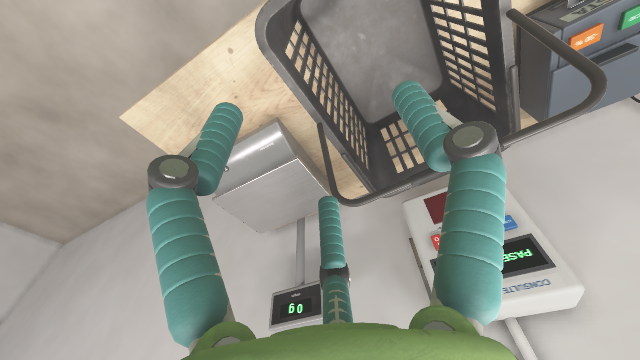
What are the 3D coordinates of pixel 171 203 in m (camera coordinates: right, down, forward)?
(-0.042, 0.007, 0.069)

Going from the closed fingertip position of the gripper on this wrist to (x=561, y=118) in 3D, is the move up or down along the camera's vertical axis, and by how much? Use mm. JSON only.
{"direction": "up", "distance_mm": 42}

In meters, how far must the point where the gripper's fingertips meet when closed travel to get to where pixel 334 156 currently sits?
0.65

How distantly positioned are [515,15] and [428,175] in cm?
23.0

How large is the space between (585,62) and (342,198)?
278 mm

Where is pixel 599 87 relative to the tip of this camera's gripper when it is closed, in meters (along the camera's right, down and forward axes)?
(0.253, -0.068, 0.091)

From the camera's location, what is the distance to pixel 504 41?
336 mm

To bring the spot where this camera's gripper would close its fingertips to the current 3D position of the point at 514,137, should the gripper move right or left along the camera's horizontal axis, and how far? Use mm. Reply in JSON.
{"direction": "right", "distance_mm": 191}

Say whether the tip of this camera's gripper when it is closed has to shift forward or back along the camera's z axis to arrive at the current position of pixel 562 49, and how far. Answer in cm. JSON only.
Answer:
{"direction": "forward", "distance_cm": 12.1}

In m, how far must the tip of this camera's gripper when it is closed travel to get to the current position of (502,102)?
0.44

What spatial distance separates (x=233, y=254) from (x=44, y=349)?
1.48 m

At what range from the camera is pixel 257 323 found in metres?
0.81

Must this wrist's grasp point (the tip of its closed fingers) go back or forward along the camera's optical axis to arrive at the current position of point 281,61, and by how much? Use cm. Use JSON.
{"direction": "forward", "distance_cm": 21.8}

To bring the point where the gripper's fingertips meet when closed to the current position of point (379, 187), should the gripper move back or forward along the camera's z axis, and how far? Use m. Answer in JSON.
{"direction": "forward", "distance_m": 0.428}

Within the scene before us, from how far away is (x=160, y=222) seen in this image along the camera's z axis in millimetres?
66

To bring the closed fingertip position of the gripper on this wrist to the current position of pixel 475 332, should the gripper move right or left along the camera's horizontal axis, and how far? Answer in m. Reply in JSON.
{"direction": "right", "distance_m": 0.029}

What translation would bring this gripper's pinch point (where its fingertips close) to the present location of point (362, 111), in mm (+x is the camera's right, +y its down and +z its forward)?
(114, -170, 527)

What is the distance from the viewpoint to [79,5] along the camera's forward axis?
1.19 metres

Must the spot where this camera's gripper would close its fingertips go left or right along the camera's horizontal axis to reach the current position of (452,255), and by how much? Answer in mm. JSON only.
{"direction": "right", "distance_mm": 31}

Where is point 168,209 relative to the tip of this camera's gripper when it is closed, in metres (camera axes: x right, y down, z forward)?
(-0.043, 0.024, -0.062)
